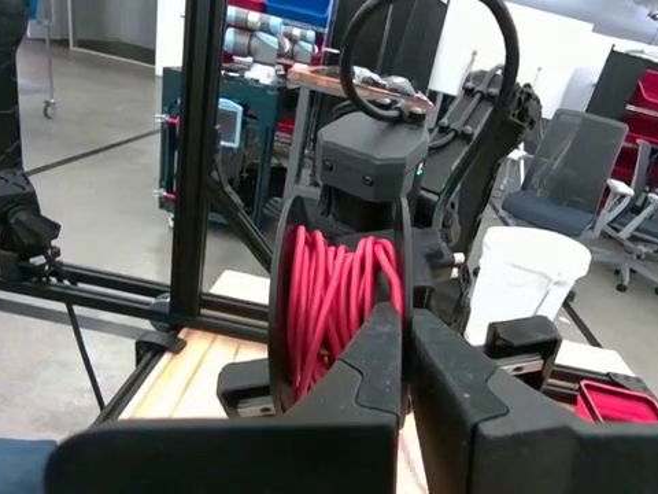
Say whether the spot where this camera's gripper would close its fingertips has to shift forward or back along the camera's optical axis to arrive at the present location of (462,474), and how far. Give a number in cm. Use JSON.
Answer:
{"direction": "back", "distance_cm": 4.6}

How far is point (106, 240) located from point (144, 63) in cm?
475.8

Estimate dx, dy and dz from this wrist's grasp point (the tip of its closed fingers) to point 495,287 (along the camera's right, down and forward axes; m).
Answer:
(0.656, 0.145, 1.639)

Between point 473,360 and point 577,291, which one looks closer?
point 473,360

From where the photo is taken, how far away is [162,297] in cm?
66.7

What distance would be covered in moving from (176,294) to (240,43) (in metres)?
1.99

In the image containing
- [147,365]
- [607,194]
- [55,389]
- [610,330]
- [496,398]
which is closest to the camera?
[496,398]

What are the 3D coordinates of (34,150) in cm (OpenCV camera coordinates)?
(-208.5, -68.8, 330.5)

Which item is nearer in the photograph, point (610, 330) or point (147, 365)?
point (147, 365)

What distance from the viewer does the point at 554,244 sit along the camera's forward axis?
5.819 feet

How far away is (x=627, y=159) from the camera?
10.791 feet

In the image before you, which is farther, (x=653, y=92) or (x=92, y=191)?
(x=653, y=92)

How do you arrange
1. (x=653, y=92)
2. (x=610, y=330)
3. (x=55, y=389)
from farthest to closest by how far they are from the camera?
(x=653, y=92)
(x=610, y=330)
(x=55, y=389)

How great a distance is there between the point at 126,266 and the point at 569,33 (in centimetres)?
454.4

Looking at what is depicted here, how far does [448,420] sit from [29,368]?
181.7 cm

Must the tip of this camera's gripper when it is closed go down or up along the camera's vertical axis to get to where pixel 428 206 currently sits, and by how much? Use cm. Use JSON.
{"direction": "up", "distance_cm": 4.7}

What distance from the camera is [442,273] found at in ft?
0.74

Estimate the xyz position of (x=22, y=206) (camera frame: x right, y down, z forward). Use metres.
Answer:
(-0.405, -0.054, 0.617)

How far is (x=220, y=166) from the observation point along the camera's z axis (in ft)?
1.91

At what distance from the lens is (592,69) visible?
4.34 metres

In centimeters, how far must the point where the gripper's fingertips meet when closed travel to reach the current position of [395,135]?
16.8

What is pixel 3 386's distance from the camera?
145.3 cm

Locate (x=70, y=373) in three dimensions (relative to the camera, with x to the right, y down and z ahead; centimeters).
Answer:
(-86.1, 42.5, 154.2)

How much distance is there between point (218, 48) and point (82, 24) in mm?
6669

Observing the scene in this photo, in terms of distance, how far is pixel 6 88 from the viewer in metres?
0.58

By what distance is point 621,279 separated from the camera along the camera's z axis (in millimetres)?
3158

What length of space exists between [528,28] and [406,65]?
1.33 metres
